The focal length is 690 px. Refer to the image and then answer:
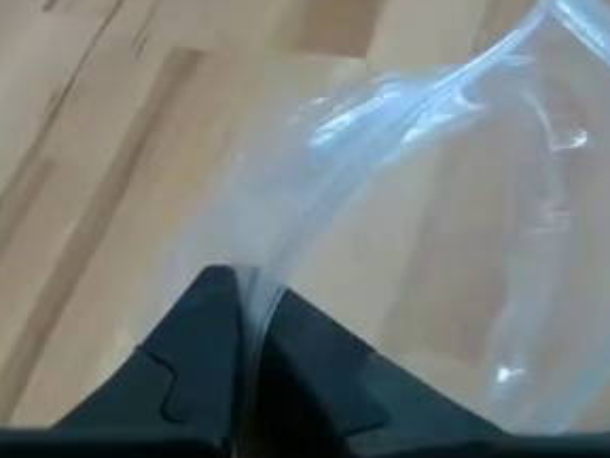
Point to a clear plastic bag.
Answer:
(481, 217)

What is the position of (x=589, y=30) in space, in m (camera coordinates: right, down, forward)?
(0.101, -0.072, 0.266)

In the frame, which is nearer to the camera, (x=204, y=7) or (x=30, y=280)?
(x=30, y=280)

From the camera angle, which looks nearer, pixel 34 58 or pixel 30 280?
pixel 30 280

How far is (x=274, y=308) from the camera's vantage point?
8.9 centimetres

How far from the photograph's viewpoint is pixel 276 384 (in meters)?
0.081

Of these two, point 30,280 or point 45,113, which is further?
point 45,113

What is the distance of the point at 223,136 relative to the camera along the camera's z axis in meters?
0.272

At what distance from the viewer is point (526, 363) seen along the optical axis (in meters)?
0.212

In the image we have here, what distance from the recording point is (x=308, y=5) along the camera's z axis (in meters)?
0.301

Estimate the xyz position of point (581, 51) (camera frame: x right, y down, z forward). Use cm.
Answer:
(9.6, -6.3, 26.2)

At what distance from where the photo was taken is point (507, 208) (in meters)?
0.237

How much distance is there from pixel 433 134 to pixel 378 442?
0.206 meters

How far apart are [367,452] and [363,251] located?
0.182 metres

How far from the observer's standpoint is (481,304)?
223 millimetres

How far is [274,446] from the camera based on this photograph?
0.274 ft

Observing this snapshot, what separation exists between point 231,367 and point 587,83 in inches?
8.66

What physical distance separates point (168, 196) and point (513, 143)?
0.124 meters
